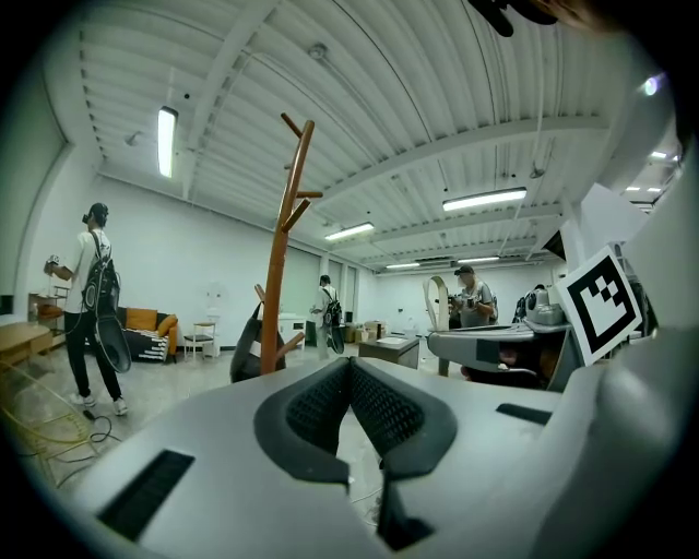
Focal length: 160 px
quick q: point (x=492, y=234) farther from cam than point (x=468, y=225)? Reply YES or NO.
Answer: YES
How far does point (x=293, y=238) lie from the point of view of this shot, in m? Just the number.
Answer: 5.45
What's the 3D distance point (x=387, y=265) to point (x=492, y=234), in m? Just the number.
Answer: 4.24
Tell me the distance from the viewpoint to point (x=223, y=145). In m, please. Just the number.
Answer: 1.90
